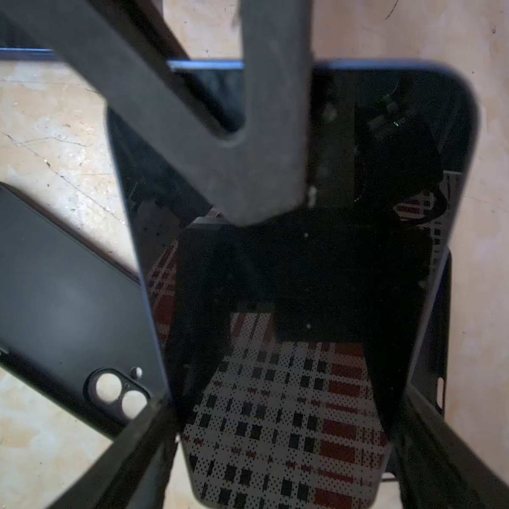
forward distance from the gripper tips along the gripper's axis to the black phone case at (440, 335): 8.6 cm.
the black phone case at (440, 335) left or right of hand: Right.
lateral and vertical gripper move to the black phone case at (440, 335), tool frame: Right 10.9 cm, then down 5.0 cm.
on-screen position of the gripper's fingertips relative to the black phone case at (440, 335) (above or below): Below.
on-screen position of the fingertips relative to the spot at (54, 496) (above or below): Above.
